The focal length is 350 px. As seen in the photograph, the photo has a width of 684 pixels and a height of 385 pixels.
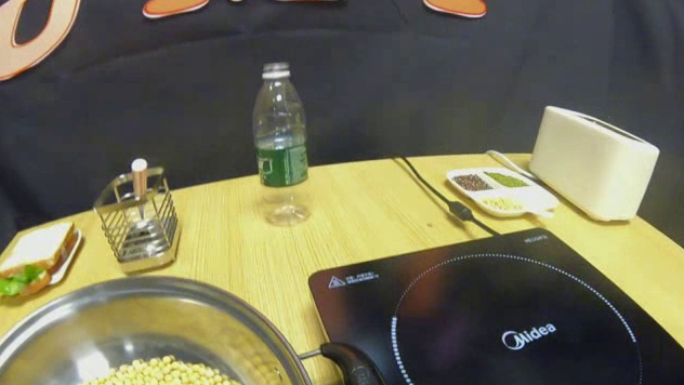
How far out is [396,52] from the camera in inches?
22.94

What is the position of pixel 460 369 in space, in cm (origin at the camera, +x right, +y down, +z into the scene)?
(6.9, 11.3, 16.4)

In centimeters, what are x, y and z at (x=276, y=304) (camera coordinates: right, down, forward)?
(-6.1, 11.3, 29.0)

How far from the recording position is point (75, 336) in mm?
194

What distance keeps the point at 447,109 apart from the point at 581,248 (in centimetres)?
42.0

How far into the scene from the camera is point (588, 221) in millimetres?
402

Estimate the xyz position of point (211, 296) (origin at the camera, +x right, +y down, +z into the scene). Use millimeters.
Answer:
(-92, 78, 215)

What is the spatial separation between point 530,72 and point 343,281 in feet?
2.315

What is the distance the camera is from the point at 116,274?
343 mm

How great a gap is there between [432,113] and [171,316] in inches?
23.70

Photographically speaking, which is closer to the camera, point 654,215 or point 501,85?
point 654,215

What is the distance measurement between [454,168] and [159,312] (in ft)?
1.767

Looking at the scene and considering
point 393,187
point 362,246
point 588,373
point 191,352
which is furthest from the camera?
point 393,187

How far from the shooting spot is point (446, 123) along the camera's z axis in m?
0.673

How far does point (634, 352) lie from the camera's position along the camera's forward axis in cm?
15.0

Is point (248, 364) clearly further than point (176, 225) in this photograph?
No

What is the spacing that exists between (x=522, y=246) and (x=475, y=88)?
49.2cm

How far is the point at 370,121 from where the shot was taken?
0.633 m

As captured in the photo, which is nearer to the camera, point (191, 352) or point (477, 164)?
point (191, 352)

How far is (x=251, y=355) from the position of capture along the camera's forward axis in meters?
0.191

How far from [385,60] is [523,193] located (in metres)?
0.356

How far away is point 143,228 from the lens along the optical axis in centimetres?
38.2

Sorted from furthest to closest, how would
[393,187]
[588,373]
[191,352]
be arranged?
[393,187] > [191,352] > [588,373]
